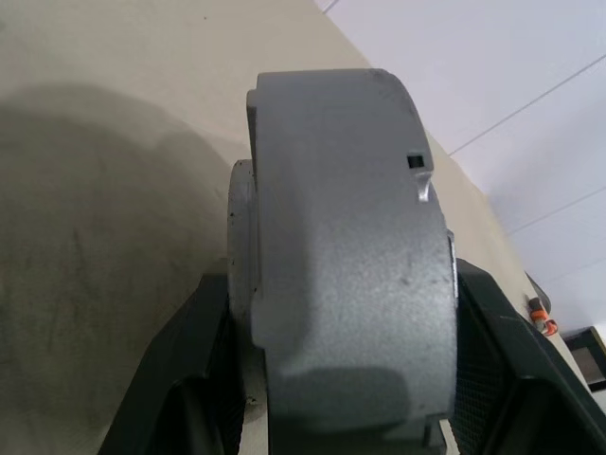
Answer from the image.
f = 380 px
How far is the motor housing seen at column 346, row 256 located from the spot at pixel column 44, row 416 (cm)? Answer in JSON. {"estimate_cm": 7.0}
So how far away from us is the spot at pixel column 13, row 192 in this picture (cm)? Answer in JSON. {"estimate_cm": 9.2}
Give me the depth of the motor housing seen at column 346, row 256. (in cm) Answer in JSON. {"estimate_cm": 6.0}
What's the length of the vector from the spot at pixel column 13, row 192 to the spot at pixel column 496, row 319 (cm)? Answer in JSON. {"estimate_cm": 11.3}
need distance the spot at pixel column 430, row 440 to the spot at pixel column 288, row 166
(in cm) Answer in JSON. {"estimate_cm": 5.2}
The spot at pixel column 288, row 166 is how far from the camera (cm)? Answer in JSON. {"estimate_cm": 6.4}
